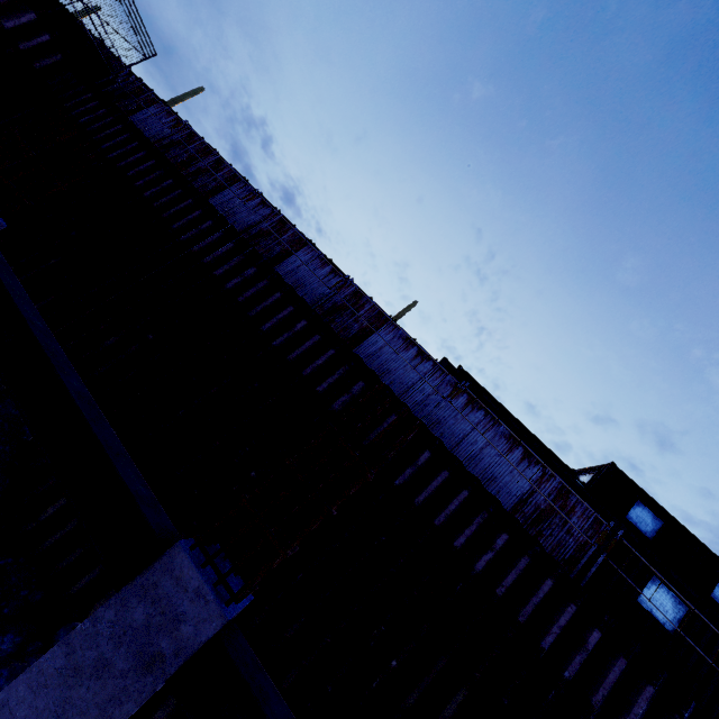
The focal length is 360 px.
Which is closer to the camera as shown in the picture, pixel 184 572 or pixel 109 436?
pixel 184 572

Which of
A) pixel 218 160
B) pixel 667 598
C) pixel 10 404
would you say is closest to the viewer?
pixel 10 404

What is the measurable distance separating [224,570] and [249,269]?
7.55 metres

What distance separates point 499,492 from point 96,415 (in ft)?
29.7

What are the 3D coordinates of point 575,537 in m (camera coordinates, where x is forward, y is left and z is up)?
(8.91, -5.36, -4.41)

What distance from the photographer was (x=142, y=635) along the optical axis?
224 cm

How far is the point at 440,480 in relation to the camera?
7.05m

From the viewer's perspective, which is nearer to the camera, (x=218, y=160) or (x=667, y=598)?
(x=667, y=598)

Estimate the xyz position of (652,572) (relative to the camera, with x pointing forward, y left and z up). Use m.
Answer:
(8.63, -7.03, -5.11)

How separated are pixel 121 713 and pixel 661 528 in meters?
14.6

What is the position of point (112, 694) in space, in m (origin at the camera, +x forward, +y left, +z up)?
(2.13, 1.46, -1.99)

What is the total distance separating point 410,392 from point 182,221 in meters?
7.71

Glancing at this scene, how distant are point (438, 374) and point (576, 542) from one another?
5340 millimetres

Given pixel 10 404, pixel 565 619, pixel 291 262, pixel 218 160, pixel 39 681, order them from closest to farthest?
pixel 39 681 < pixel 565 619 < pixel 10 404 < pixel 291 262 < pixel 218 160

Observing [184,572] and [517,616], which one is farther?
[517,616]

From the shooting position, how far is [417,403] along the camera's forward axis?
10.2m

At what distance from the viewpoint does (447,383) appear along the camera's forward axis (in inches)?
411

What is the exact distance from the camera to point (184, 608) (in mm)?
2299

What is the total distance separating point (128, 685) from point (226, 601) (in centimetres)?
65

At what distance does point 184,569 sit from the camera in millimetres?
2383

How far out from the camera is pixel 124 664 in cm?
219

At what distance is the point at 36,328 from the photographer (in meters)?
3.31

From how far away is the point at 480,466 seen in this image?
31.3 feet
